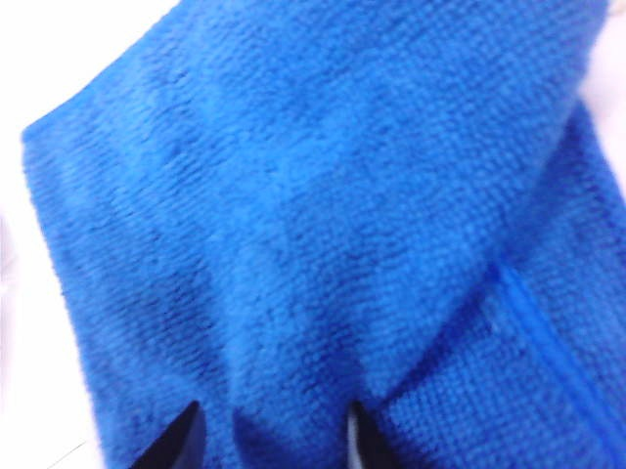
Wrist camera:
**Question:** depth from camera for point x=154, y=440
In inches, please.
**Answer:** Approx. 4.6 inches.

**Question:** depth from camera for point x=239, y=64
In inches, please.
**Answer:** Approx. 4.2 inches.

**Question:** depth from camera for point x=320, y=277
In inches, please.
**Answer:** Approx. 3.7 inches.

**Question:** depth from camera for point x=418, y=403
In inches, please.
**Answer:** Approx. 3.6 inches.

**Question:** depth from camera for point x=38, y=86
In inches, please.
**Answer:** Approx. 6.5 inches.

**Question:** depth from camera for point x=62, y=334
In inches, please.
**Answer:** Approx. 5.8 inches.

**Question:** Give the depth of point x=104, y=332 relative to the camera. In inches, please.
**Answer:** Approx. 4.8 inches.

